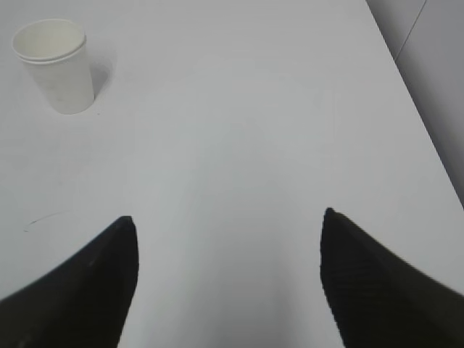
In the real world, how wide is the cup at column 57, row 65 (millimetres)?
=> 66
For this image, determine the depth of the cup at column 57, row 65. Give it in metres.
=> 0.369
